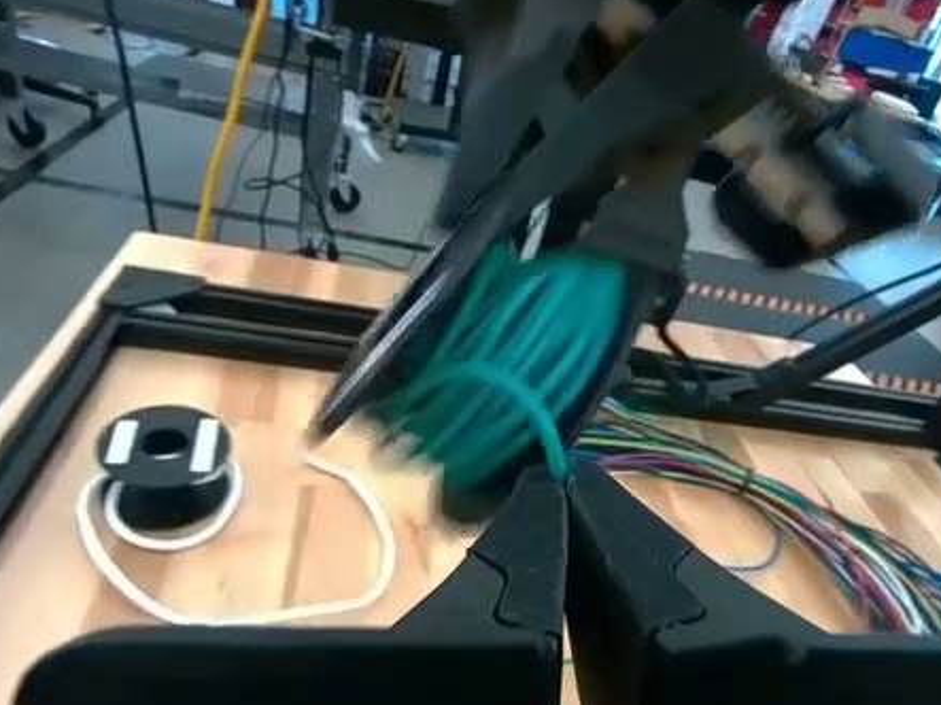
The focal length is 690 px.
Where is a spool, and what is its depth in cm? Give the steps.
Position in the image: (166, 442)
Edges: (163, 406), (163, 529)
Size in the image = 529 - 406 = 123 px
Actual size ≈ 7.1 cm
Depth = focal length × actual size / size in the image = 690 × 7.1 / 123 = 39.8 cm
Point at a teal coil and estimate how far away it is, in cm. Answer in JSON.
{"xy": [506, 370], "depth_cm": 13.7}
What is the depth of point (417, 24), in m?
0.749
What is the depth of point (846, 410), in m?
0.638
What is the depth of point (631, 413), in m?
0.562
